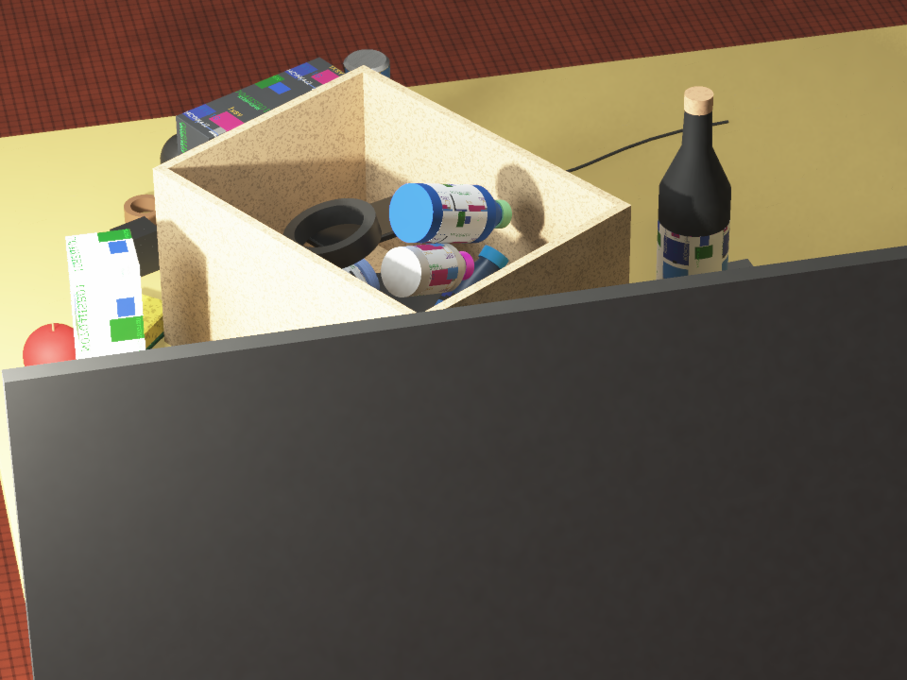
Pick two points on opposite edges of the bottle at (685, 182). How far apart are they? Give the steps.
Physical size ≈ 7.2 cm
Endpoints: (661, 182), (729, 184)
Size in the image = √((729 − 661)² + (184 − 182)²) = 68 px
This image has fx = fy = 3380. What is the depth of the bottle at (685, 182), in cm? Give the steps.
Distance from the camera = focal length × physical size ÷ size in the image = 3380 × 7.2 ÷ 68 = 357.9 cm
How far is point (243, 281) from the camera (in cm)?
348.1
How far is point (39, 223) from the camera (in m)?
3.838
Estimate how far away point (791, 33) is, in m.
5.865
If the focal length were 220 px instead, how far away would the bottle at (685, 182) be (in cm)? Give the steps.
Distance from the camera = focal length × physical size ÷ size in the image = 220 × 7.2 ÷ 68 = 23.3 cm
